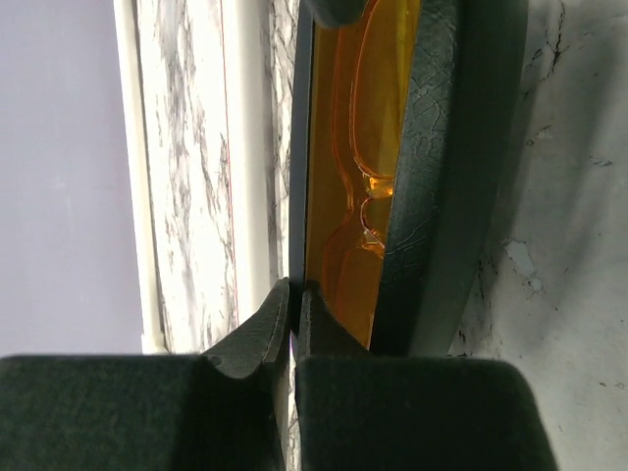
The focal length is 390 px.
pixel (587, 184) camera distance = 114 mm
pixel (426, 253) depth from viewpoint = 92 mm
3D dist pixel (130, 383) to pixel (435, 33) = 84 mm
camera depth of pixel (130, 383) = 32 mm
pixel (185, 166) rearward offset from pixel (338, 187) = 298 mm
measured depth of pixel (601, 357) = 116 mm
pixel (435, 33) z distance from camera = 81 mm
